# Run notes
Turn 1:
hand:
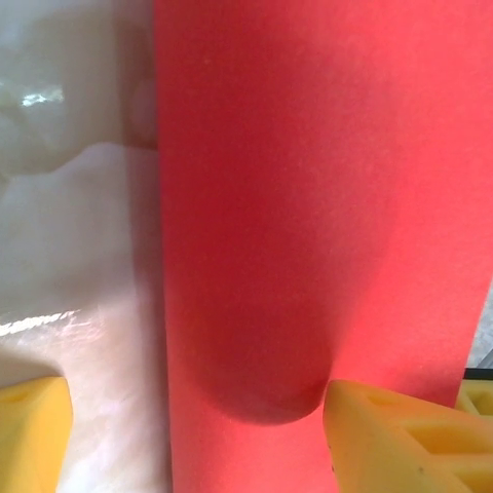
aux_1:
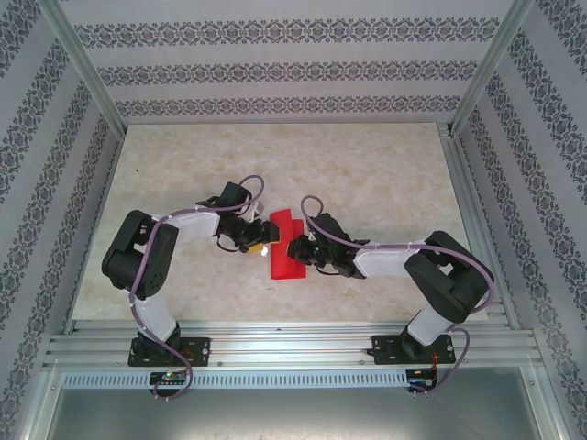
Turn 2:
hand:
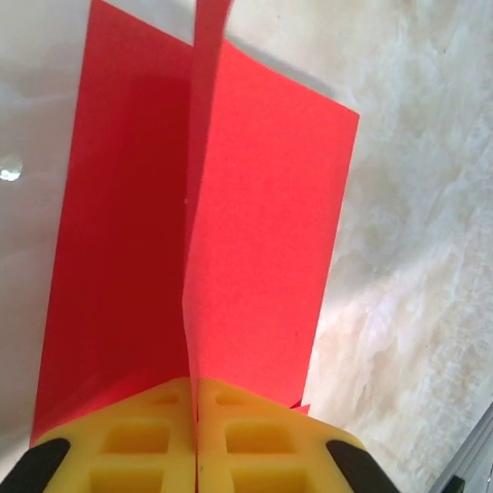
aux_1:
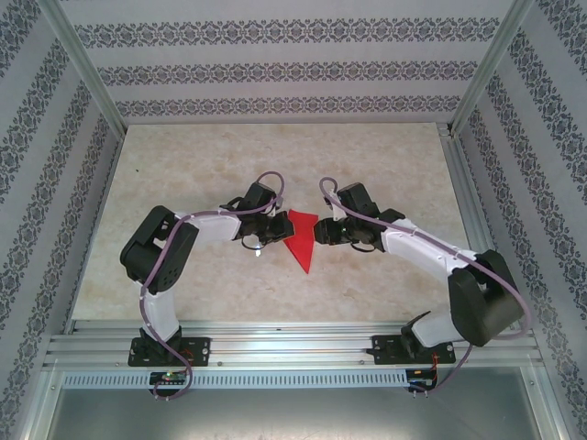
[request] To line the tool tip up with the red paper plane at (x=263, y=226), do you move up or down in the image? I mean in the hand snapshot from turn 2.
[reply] Up.
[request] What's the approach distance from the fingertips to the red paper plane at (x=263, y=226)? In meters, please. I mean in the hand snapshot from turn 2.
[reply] 0.049 m.
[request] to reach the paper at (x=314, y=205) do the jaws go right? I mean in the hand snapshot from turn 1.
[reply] Yes.
